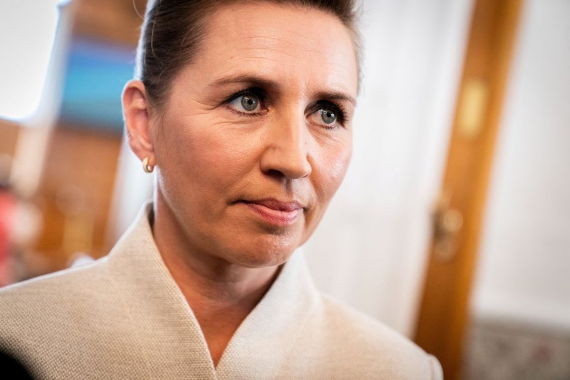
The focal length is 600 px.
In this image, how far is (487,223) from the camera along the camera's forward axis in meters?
2.36

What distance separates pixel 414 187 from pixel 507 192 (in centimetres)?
36

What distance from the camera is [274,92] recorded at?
868mm

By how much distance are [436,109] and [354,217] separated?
55cm

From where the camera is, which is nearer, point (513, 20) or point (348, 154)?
point (348, 154)

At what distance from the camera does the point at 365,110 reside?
2520mm

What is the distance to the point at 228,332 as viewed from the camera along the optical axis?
3.19 ft

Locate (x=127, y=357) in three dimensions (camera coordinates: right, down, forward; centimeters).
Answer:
(-23, 24, 88)

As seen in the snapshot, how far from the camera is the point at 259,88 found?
88 cm

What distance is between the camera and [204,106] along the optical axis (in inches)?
35.0

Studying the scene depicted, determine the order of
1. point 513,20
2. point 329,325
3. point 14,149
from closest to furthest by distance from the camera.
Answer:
1. point 329,325
2. point 513,20
3. point 14,149

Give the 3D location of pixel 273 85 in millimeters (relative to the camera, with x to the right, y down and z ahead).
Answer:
(-16, -149, 863)

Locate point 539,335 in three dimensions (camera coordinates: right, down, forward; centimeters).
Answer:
(100, 57, 236)

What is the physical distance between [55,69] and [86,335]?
2.23m

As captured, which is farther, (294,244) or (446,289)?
(446,289)

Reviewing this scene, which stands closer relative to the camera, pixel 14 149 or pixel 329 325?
pixel 329 325

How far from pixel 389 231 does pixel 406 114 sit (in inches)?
19.2

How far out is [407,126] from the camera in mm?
2463

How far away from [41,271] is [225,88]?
78.1 inches

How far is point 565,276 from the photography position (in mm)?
2369

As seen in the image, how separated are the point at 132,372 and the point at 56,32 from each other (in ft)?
7.59

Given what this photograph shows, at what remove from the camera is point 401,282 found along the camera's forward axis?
2.44 m

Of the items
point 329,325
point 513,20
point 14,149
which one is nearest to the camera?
point 329,325
